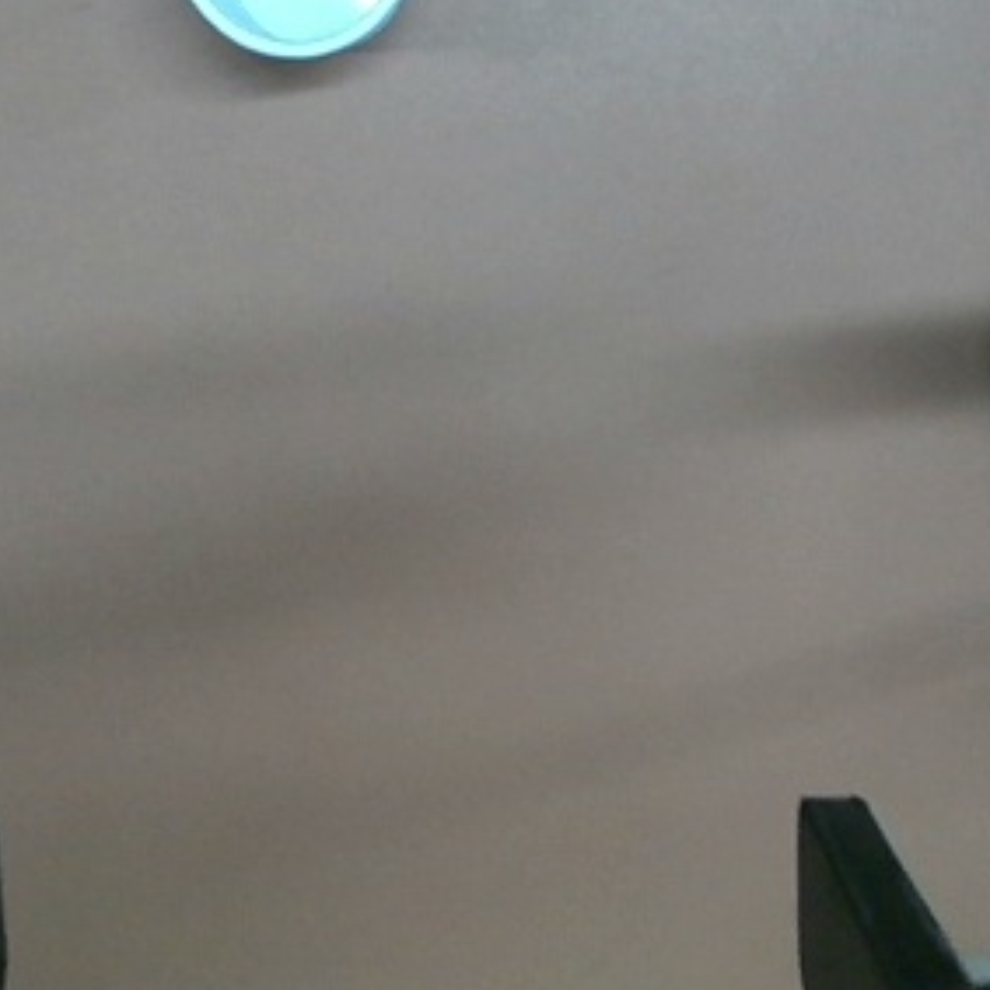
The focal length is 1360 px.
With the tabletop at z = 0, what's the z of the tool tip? Around 46.8 centimeters.
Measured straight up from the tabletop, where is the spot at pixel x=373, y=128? Around 0.0 centimeters.
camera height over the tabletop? Around 62.2 centimeters.
